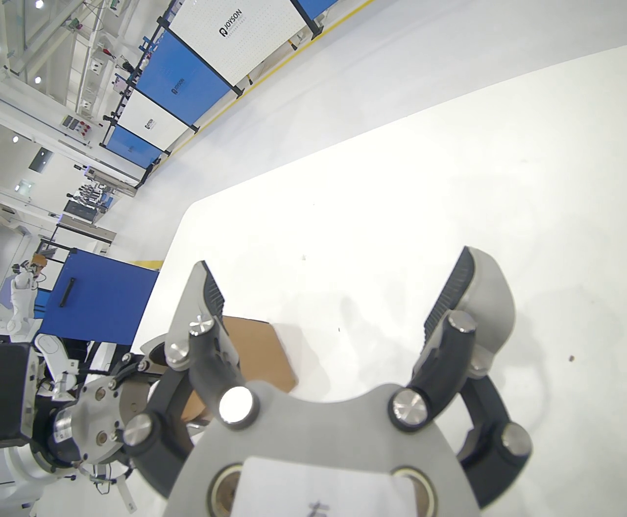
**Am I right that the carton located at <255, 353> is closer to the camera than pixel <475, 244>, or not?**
nope

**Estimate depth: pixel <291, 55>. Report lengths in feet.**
about 8 feet

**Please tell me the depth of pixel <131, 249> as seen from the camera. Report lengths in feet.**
about 11 feet

